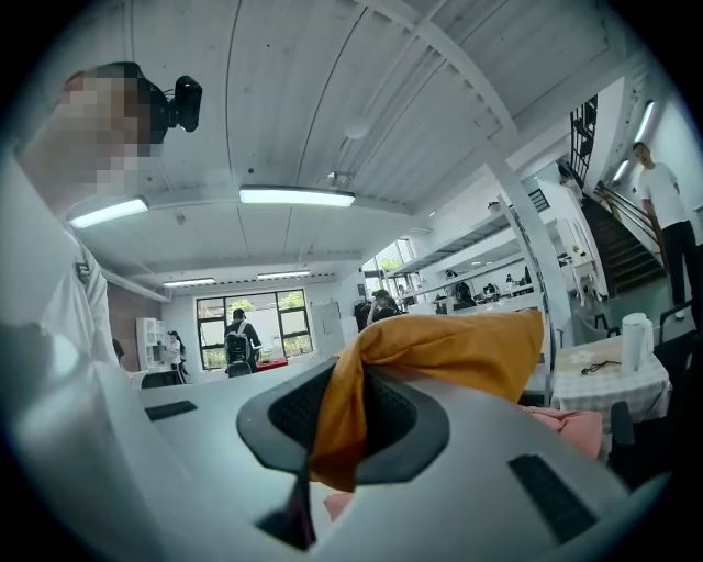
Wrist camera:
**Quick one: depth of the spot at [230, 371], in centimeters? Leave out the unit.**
148.6

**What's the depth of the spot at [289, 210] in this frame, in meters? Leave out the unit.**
2.151

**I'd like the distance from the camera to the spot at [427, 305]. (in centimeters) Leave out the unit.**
227.5

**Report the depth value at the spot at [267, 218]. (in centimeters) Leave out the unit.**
221.3

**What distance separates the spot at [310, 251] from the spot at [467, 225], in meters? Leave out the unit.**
4.166

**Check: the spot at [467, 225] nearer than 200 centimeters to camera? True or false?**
False.

